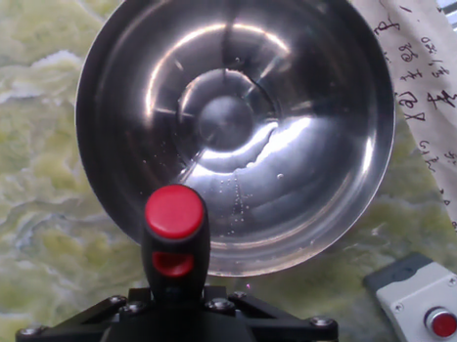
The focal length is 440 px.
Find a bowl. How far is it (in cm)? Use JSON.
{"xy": [235, 104], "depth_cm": 50.4}
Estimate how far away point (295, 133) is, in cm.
47.7
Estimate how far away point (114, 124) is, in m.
0.42
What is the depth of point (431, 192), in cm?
51.4
